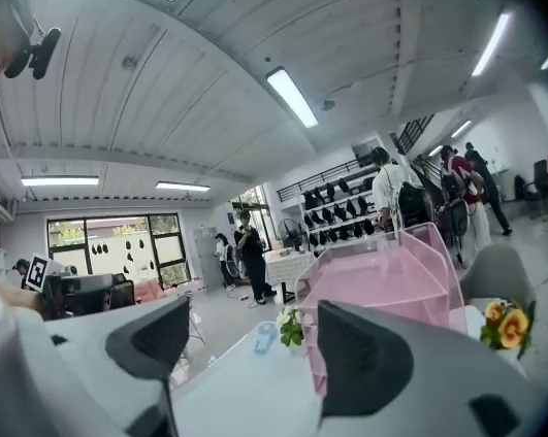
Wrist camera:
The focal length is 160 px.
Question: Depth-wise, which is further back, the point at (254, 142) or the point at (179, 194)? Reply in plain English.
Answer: When the point at (254, 142) and the point at (179, 194) are compared by camera distance, the farther is the point at (179, 194).

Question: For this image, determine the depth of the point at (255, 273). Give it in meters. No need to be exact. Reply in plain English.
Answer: Measured from the camera, the point at (255, 273) is 2.6 m away.

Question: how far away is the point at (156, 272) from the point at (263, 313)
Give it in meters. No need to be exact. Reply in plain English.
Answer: Straight-line distance, the point at (263, 313) to the point at (156, 272): 3.2 m.

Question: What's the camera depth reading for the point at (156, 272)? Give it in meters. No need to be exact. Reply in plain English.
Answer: The z-distance from the camera to the point at (156, 272) is 3.3 m.

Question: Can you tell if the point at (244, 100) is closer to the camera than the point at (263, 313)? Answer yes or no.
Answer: yes

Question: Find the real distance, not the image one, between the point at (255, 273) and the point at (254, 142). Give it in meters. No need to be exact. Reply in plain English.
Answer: Straight-line distance, the point at (255, 273) to the point at (254, 142): 2.4 m.

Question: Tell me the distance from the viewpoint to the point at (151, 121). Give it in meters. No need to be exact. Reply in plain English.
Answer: The camera is separated from the point at (151, 121) by 1.4 m.

